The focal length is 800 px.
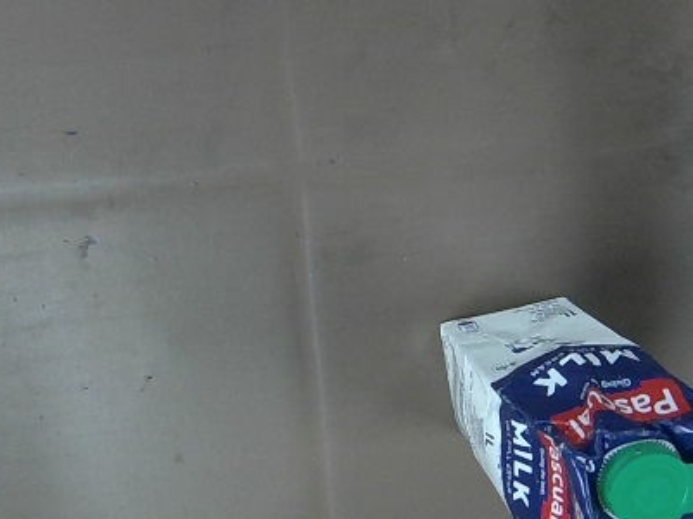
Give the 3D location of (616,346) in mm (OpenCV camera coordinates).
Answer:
(115, 37, 346)

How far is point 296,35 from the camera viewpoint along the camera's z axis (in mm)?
432

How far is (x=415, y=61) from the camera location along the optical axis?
1.441ft

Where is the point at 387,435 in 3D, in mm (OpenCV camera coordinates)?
(25, 104, 473)

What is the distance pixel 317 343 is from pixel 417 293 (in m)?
0.064

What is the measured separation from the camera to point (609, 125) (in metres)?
0.454

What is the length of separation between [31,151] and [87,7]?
8.1 cm

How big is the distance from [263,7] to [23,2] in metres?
0.124

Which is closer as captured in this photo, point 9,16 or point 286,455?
point 9,16

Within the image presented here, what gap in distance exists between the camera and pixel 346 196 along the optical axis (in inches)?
17.63

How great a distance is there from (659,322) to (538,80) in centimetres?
15.8

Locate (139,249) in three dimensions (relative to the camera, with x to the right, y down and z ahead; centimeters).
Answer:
(-11.5, -0.5, 44.3)

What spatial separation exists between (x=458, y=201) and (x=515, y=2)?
4.26 inches

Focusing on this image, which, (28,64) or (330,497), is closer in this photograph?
(28,64)

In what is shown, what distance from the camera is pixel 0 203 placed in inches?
17.02

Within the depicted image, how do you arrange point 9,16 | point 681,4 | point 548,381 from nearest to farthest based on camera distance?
point 548,381
point 9,16
point 681,4

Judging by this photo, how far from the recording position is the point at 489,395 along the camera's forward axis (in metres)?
0.363

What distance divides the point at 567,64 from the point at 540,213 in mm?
81

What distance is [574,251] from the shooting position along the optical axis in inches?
18.28

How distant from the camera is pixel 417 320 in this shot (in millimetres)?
463

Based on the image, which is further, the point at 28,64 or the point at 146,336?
the point at 146,336

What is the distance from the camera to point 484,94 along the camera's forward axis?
0.445m

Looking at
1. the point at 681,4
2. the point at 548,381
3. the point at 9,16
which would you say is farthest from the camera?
the point at 681,4
